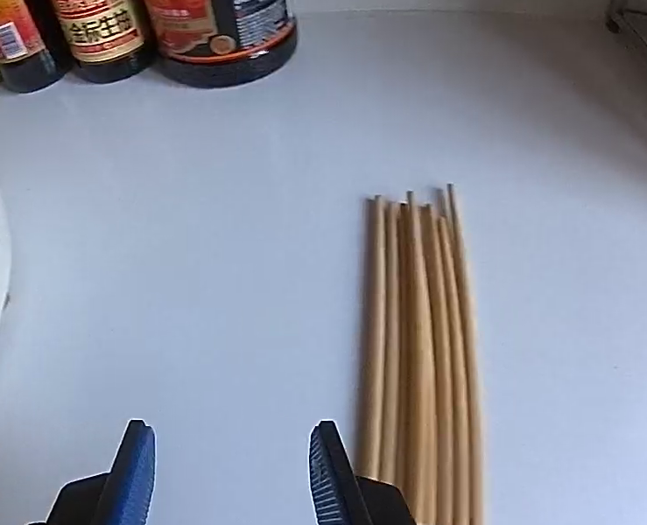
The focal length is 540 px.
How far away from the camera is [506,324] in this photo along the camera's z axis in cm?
25.0

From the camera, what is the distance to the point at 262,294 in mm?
262

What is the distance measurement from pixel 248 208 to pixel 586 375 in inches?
7.74

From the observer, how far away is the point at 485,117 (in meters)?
0.33

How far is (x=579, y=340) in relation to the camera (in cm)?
24.4

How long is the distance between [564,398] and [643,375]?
50 mm

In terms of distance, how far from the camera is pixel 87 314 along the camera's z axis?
0.844 feet

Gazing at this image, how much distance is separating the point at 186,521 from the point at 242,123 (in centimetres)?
23.9

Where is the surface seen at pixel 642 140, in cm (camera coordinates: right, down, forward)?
(22.8, -8.9, 32.6)

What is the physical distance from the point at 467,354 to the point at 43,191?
0.886ft

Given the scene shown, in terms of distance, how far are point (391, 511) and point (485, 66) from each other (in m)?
0.35

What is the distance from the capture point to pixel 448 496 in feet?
0.66

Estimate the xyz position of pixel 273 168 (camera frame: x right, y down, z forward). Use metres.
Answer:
(-0.028, -0.055, 0.311)

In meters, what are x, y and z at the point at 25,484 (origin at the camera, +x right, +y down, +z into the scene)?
(-0.135, 0.102, 0.205)

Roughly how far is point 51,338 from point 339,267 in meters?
0.15

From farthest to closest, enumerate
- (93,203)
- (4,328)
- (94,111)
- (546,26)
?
1. (546,26)
2. (94,111)
3. (93,203)
4. (4,328)

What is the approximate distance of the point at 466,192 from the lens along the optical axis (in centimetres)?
29.7

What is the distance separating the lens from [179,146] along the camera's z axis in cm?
32.5

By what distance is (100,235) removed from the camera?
28.6 cm

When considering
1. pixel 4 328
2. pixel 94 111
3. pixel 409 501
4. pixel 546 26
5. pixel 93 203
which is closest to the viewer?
pixel 409 501

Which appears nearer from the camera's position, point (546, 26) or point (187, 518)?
point (187, 518)

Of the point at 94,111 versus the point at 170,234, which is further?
the point at 94,111

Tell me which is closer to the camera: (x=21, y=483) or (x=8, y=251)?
(x=21, y=483)
